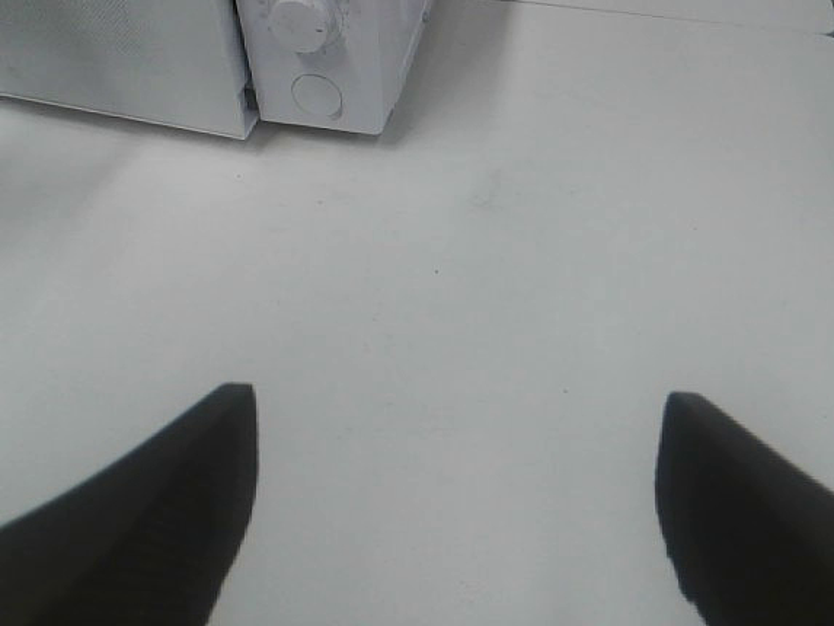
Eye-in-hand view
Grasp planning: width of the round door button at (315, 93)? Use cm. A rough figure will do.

3

